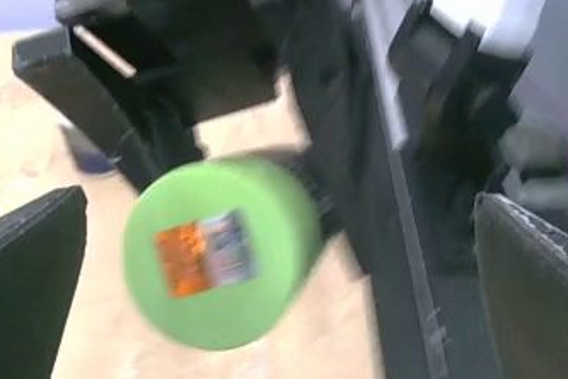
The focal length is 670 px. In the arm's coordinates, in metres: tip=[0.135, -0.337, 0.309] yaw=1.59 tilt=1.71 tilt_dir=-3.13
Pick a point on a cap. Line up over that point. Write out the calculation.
Cap: pixel (222, 251)
Where the gripper would land: (291, 296)
Offset right in the picture ≈ -0.018 m
Offset up in the picture ≈ 0.010 m
Picture right, in the arm's axes = (cos(yaw), sin(yaw)) = (cos(1.59), sin(1.59)) = (-0.019, 1.000)
Picture up, in the arm's axes = (-sin(yaw), cos(yaw)) = (-1.000, -0.019)
Move = offset right × picture right + offset up × picture up = -0.018 × (-0.019, 1.000) + 0.010 × (-1.000, -0.019) = (-0.010, -0.018) m
Target = tip + move = (0.135, -0.337) + (-0.010, -0.018) = (0.125, -0.355) m
Length of the move = √((-0.010)² + (-0.018)²) = 0.021 m
Lined up to begin with (within 0.02 m)? 0.021 ≥ 0.02, so no
